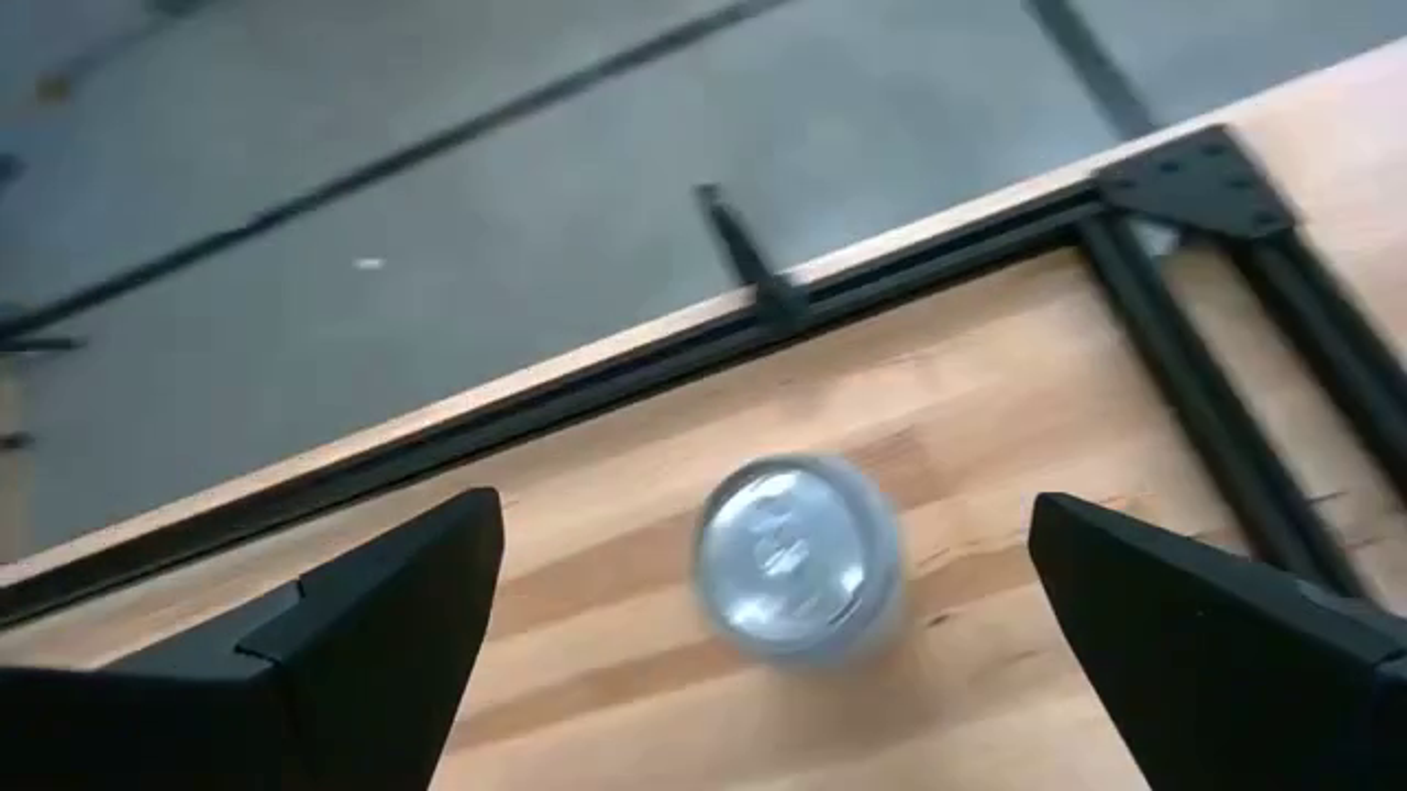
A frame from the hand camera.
**the depth at the plain silver-topped can in mm? A rough figure will do.**
200mm

**I'd like to know the width of the plain silver-topped can. [mm] A rough figure will do.**
60mm

